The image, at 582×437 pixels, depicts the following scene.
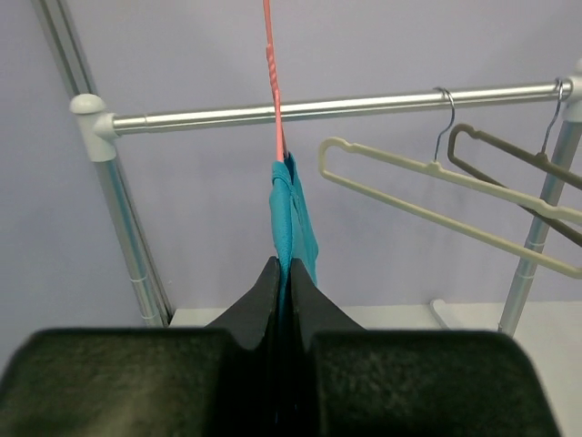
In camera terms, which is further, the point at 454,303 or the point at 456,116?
the point at 454,303

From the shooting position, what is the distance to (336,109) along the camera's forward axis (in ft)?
1.165

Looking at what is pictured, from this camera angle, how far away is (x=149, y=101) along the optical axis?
0.592 m

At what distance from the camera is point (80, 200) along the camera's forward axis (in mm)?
581

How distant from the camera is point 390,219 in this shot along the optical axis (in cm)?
69.2

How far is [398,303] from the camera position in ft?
2.648

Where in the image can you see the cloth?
(294, 214)

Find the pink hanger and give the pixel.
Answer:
(273, 76)

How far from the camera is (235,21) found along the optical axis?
1.718 feet

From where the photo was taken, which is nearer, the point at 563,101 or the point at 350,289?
the point at 563,101

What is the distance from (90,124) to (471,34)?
52.6cm

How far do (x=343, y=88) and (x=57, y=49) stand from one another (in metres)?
0.437

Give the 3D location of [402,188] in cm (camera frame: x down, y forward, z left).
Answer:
(-6.1, 65.5, -20.3)

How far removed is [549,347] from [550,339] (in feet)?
0.076

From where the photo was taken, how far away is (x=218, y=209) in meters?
0.699

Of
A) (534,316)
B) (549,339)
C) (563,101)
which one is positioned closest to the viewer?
(563,101)

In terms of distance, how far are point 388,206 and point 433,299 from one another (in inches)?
10.50

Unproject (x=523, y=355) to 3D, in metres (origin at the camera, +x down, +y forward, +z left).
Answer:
(0.012, 0.033, -0.021)

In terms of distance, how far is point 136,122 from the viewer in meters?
0.350
